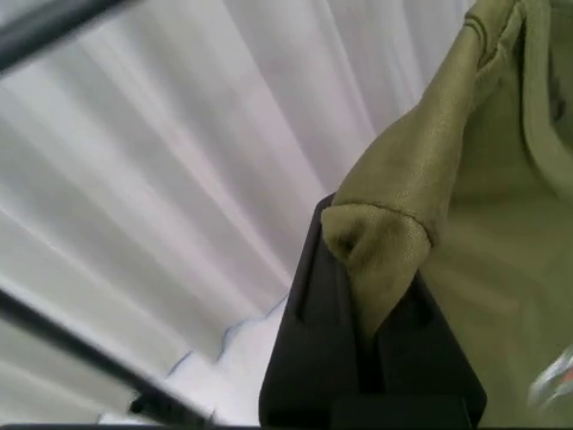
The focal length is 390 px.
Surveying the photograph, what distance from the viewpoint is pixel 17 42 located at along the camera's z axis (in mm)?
422

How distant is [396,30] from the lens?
3.208ft

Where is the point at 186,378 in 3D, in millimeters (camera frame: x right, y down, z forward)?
(-358, 591, 1428)

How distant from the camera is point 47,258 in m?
1.014

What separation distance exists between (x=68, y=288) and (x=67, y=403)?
1.664 feet

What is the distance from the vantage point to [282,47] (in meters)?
0.937

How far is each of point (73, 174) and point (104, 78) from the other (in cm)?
25.1

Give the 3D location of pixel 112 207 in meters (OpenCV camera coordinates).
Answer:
(-0.450, -0.020, 1.045)

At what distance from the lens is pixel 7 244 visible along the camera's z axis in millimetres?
960

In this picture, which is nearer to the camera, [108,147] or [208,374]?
[108,147]

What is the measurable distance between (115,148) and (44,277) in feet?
1.334

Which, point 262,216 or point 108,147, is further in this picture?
point 262,216

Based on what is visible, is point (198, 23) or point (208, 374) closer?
point (198, 23)

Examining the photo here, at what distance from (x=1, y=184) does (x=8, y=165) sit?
1.79 inches

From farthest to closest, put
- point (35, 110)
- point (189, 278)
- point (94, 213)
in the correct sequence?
point (189, 278) > point (94, 213) > point (35, 110)

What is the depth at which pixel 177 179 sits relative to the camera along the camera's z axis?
105.3cm

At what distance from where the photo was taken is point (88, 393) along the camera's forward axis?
134.3 centimetres

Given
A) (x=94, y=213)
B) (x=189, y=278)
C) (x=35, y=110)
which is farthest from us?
(x=189, y=278)

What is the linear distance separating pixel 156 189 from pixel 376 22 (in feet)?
2.324

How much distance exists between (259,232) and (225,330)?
1.557 ft

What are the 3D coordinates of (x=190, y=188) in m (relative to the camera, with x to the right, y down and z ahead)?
(-0.259, -0.073, 1.081)

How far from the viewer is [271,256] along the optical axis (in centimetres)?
129.3

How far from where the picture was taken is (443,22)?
1025mm
